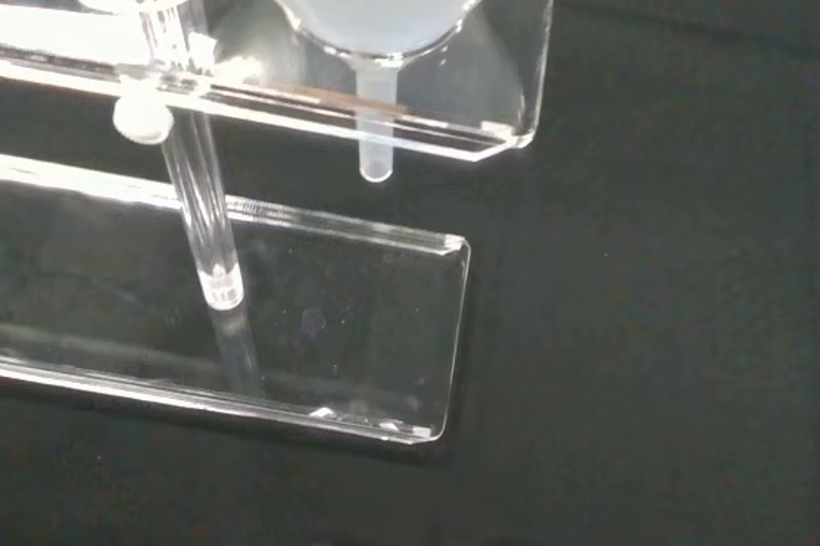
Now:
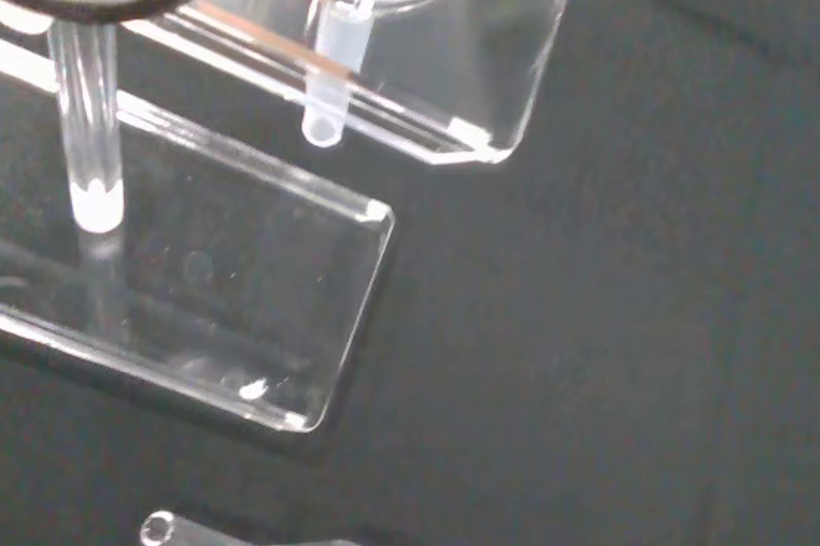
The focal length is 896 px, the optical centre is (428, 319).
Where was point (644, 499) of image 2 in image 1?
[760, 475]
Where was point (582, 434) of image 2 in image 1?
[686, 423]
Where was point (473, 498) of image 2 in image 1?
[592, 498]
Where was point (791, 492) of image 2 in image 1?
out of view
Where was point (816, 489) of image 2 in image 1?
out of view
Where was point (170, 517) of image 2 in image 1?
out of view
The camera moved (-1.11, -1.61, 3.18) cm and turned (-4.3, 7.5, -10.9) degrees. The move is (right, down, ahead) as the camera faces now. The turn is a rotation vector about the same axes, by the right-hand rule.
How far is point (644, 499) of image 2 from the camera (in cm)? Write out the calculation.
In image 1: (760, 475)
Lens distortion: small
Corrected for the turn = (760, 475) rotated by (4.3, -7.5, 10.9) degrees = (603, 448)
Disparity in y = 448 − 499 = -51 px
Pixels from centre = 448 − 319 = 129 px
Depth = (focal length × move down − pixels from centre × move ahead) / disparity = (896 × (-1.61) − 129 × 3.18) / (-51) = (-1442.56 − 410.22) / (-51) = -1852.78 / (-51) = 36.3 cm
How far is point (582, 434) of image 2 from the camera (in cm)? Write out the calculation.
In image 1: (686, 423)
Lens distortion: small
Corrected for the turn = (686, 423) rotated by (4.3, -7.5, 10.9) degrees = (545, 388)
Disparity in y = 388 − 434 = -46 px
Pixels from centre = 388 − 319 = 69 px
Depth = (focal length × move down − pixels from centre × move ahead) / disparity = (896 × (-1.61) − 69 × 3.18) / (-46) = (-1442.56 − 219.42) / (-46) = -1661.98 / (-46) = 36.1 cm
